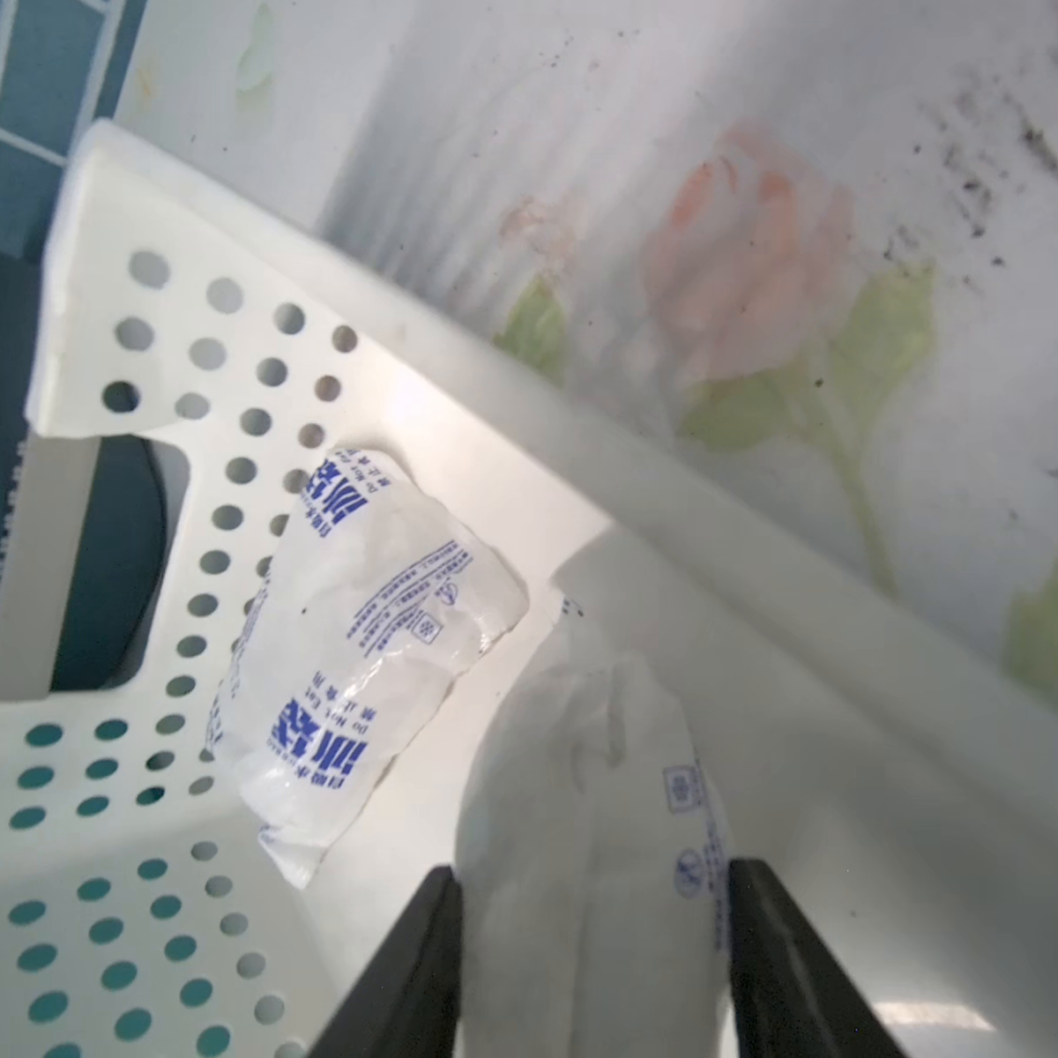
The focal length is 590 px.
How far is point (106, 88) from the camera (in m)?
0.379
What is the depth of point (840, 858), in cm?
11.2
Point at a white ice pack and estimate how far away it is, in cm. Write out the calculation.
Position in the image: (389, 597)
Edges: (231, 776), (445, 509)
Size in pixels = √((445 - 231)² + (776 - 509)²) = 342 px
Real size ≈ 9.5 cm
Distance = focal length · real size / size in pixels = 590 · 9.5 / 342 = 16.4 cm
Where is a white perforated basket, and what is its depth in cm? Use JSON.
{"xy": [1029, 901], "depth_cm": 9.6}
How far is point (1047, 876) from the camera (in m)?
0.094
